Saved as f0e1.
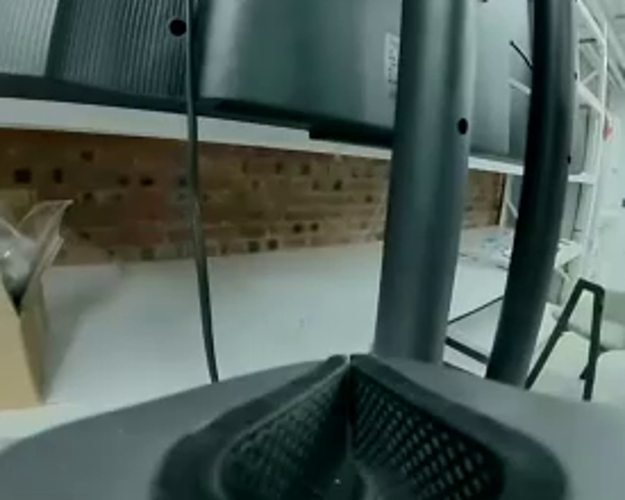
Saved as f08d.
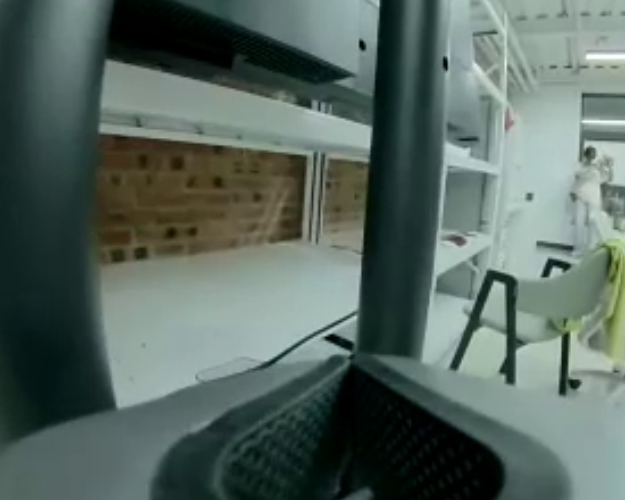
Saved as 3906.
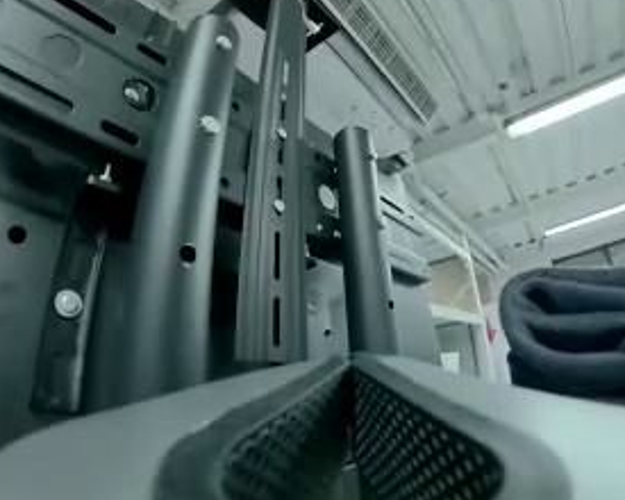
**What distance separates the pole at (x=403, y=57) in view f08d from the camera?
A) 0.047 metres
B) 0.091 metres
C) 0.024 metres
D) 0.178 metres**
D)

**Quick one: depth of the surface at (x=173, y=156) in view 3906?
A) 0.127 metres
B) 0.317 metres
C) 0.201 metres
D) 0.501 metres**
C)

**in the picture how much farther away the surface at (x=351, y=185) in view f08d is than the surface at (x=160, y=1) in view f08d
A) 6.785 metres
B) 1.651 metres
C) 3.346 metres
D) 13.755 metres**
B)

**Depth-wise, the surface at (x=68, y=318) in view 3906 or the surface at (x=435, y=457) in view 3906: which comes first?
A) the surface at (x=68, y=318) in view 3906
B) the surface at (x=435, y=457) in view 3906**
B)

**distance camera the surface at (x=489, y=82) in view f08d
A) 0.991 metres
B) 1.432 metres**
B)

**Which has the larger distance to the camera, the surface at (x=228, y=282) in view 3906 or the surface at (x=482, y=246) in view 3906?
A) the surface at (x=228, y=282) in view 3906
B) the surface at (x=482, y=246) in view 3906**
B)

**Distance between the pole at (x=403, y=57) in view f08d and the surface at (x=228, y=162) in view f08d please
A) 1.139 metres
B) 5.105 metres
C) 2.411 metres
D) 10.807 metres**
A)

